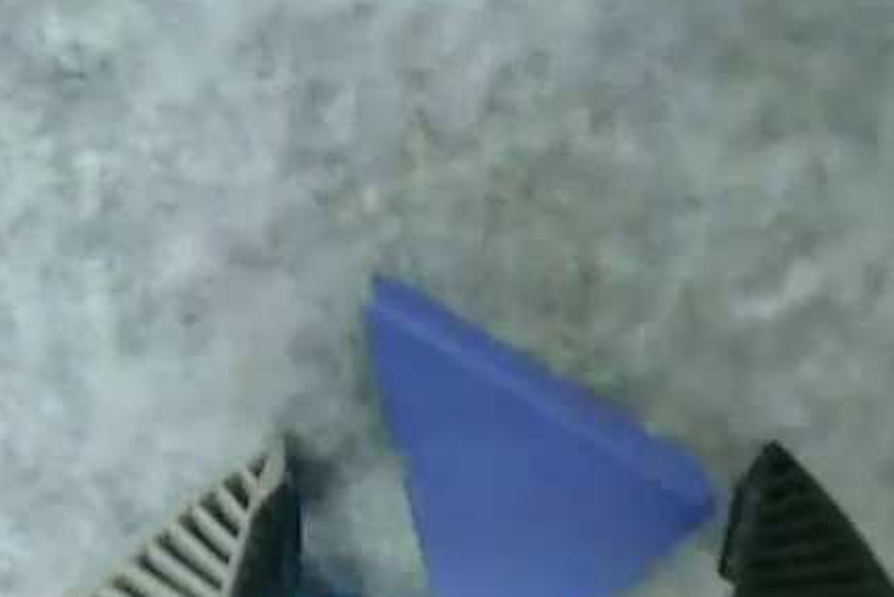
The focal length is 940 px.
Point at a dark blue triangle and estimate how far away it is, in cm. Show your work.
Location: (531, 533)
Opposite edges: (407, 500), (657, 437)
Size in the image = sqrt((657 - 407)**2 + (500 - 437)**2) = 258 px
True size ~ 2.9 cm
Depth = focal length * true size / size in the image = 940 * 2.9 / 258 = 10.6 cm
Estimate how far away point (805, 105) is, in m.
0.088
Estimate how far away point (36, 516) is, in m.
0.111
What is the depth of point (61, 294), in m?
0.097
